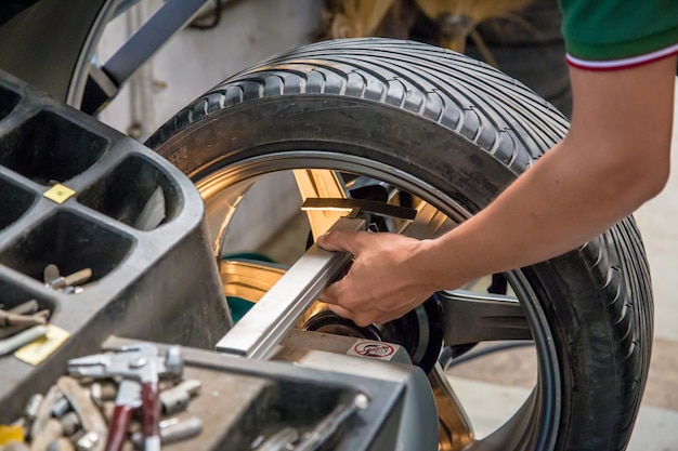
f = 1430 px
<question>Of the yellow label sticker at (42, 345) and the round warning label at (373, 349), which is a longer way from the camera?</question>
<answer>The round warning label.</answer>
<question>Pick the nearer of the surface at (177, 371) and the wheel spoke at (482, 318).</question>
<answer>The surface at (177, 371).</answer>
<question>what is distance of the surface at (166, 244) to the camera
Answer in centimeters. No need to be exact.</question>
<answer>142 cm.</answer>
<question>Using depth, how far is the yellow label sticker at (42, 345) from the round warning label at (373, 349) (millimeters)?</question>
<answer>436 mm.</answer>
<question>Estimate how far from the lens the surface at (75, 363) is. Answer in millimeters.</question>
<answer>1325 mm.</answer>
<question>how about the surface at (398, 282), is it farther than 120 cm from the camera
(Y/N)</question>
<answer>Y.</answer>
